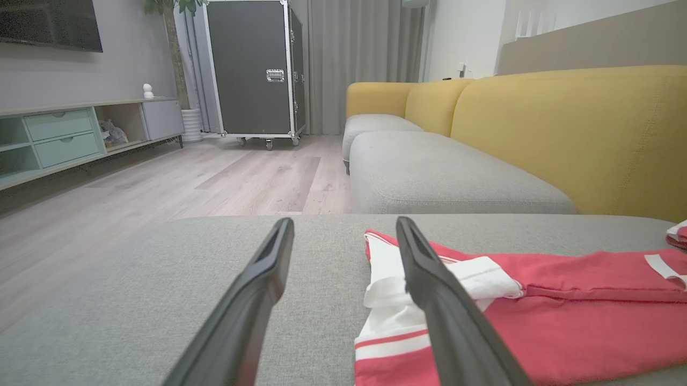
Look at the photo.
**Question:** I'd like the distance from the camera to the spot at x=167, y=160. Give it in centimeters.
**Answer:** 224.2

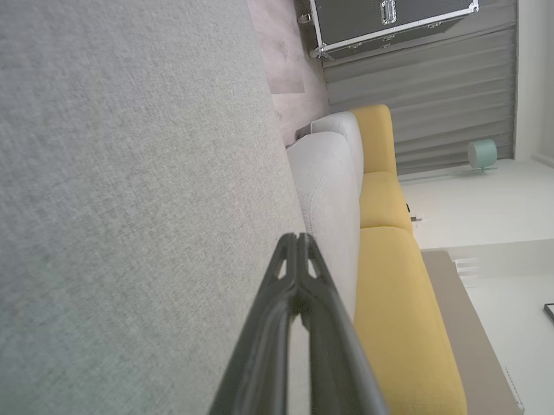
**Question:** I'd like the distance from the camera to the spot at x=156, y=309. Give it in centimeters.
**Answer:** 14.6

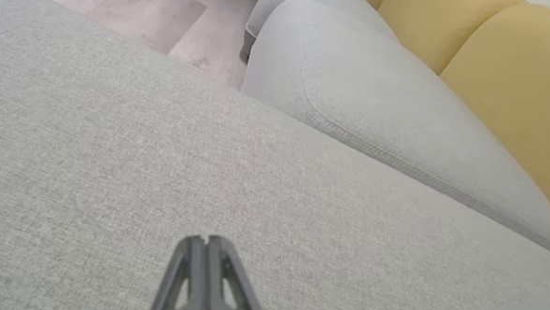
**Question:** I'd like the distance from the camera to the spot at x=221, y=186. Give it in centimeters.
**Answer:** 27.1

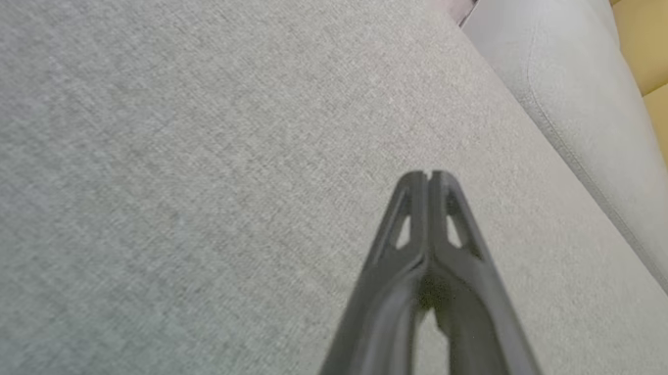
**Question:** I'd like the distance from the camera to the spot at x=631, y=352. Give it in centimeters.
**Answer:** 30.0

